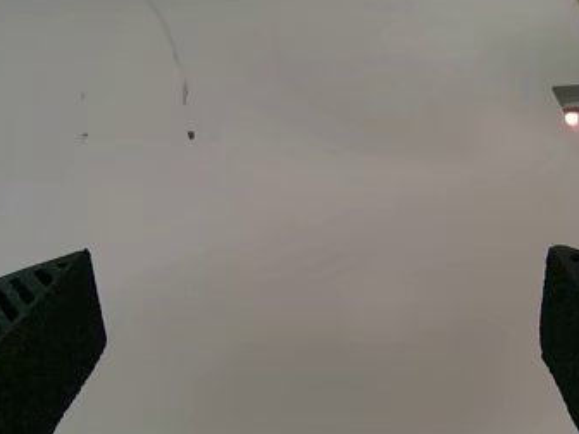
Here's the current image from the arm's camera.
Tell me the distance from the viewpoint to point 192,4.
Approximately 470 mm.
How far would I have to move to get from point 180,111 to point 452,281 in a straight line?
Approximately 188 mm.
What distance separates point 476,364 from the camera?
Approximately 309 mm.
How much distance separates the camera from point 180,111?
Approximately 407 mm.
